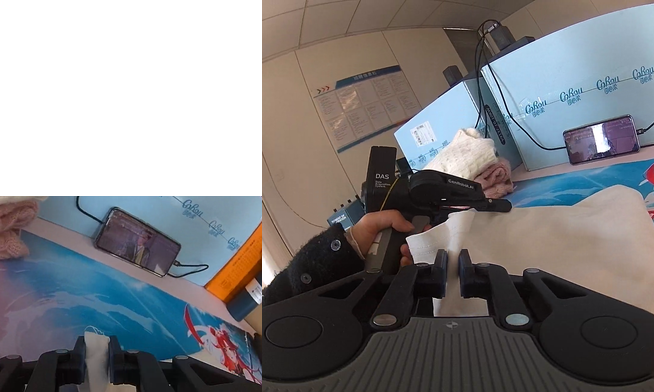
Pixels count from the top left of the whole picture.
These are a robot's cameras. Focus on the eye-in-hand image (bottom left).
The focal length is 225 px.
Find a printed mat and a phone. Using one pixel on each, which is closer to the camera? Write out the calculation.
Printed mat: pixel (9, 302), depth ≈ 18.8 cm
Phone: pixel (136, 241), depth ≈ 38.0 cm
Depths: 18.8 < 38.0
Answer: printed mat
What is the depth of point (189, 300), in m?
0.432
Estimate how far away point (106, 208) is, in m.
0.346
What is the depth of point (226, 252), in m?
0.478
